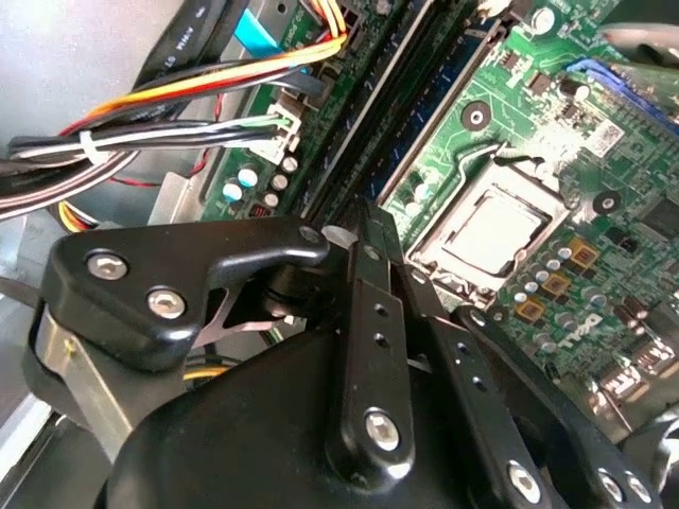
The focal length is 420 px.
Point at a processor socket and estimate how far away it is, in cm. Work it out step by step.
Position in the image: (486, 230)
Endpoints: (443, 280), (534, 179)
Size in pixels = √((534 - 443)² + (280 - 179)²) = 136 px
True size ≈ 6.1 cm
Distance from the camera = focal length × true size / size in pixels = 420 × 6.1 / 136 = 18.8 cm
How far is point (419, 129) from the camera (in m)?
0.15
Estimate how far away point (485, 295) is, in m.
0.21
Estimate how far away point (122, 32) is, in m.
0.17
